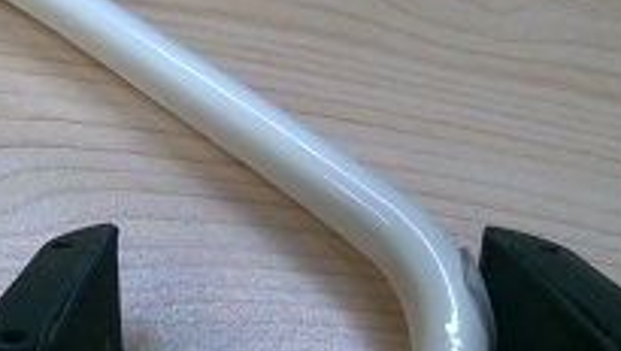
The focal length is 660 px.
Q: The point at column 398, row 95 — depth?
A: 0.142 meters
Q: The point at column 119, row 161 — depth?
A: 0.126 meters
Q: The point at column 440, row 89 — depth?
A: 0.144 meters
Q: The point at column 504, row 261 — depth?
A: 0.090 meters
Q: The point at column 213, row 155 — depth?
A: 0.128 meters
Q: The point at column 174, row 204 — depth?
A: 0.121 meters
